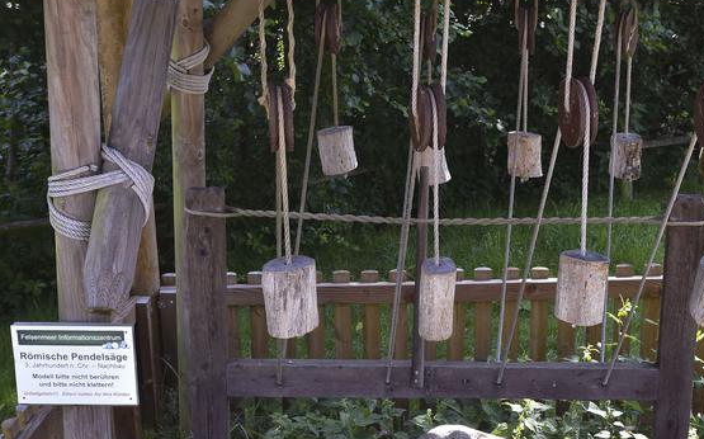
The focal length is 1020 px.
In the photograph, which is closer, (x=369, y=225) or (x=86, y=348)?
(x=86, y=348)

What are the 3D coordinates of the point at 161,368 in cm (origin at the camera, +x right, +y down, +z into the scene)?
(-92, 72, 502)

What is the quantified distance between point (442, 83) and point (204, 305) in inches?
56.6

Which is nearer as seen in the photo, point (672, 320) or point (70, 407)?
point (70, 407)

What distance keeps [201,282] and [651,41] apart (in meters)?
5.56

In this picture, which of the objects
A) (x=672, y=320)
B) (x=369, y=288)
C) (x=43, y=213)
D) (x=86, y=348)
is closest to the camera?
(x=86, y=348)

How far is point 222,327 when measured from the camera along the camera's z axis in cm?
388

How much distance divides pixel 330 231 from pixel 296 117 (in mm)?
882

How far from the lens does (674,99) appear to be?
9575 millimetres

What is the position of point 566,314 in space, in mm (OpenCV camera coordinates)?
(627, 276, 2949)

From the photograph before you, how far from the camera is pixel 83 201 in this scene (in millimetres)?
2819

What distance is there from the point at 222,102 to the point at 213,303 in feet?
11.0

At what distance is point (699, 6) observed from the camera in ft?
30.8

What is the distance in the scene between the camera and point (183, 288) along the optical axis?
452 centimetres

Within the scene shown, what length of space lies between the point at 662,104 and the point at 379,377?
6608 mm

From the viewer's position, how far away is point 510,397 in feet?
12.5

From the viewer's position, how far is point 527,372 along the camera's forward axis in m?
3.81

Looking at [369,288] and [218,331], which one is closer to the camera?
[218,331]

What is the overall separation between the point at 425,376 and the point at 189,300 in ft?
3.04

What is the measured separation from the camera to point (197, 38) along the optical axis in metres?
4.30

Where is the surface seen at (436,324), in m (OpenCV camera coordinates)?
(0.26, 0.32, 3.06)

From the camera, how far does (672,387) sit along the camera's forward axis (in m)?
3.77

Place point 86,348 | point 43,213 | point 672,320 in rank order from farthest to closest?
point 43,213, point 672,320, point 86,348
